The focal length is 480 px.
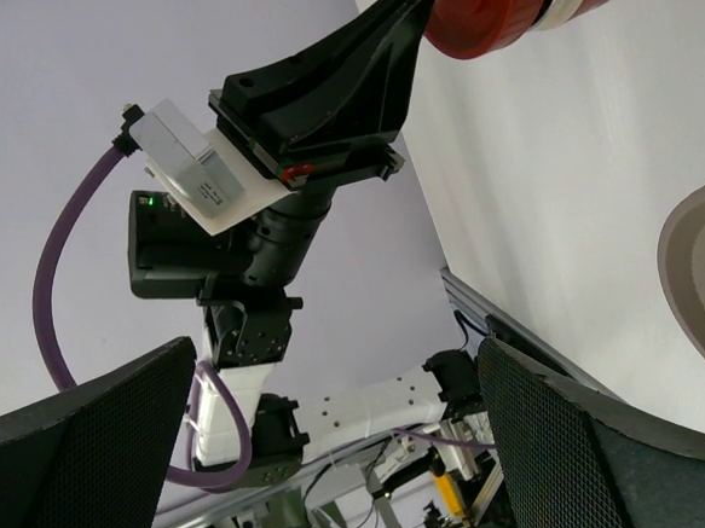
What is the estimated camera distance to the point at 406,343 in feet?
3.207

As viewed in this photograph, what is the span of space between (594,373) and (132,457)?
1.664 ft

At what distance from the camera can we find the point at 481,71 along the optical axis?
45.5cm

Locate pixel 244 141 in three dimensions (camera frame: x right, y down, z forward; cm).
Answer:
(-5.7, -6.5, 25.1)

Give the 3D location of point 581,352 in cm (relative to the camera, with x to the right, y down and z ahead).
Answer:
(24.6, 9.5, 50.9)

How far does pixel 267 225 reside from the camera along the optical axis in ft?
0.990

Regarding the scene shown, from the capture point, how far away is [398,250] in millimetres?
916

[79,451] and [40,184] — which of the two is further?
[40,184]

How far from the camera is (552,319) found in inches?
21.46

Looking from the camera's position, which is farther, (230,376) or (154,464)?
(230,376)

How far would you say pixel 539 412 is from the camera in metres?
0.102

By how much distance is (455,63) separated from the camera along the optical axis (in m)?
0.503

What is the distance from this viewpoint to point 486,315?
0.741 meters

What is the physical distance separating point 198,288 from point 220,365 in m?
0.084

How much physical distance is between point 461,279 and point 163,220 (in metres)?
0.646

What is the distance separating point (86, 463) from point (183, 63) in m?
0.795

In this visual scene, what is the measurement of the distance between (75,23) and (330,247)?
0.535 metres

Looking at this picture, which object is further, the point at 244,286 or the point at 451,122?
the point at 451,122

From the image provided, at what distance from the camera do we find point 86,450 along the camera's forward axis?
3.28 inches

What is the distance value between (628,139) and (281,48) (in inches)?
24.37

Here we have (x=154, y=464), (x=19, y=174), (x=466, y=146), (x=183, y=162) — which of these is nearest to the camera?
(x=154, y=464)

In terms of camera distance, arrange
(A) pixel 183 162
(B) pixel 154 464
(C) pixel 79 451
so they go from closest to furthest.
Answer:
(C) pixel 79 451, (B) pixel 154 464, (A) pixel 183 162

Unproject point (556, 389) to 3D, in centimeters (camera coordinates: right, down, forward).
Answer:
(4.3, 2.6, 9.9)
